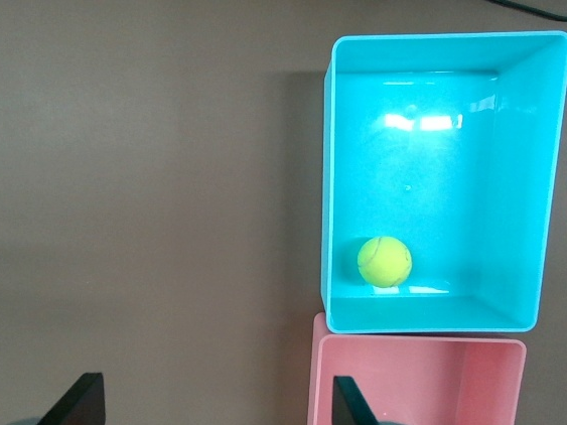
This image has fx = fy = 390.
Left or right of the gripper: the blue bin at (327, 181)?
right
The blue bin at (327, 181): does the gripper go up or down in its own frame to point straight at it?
up
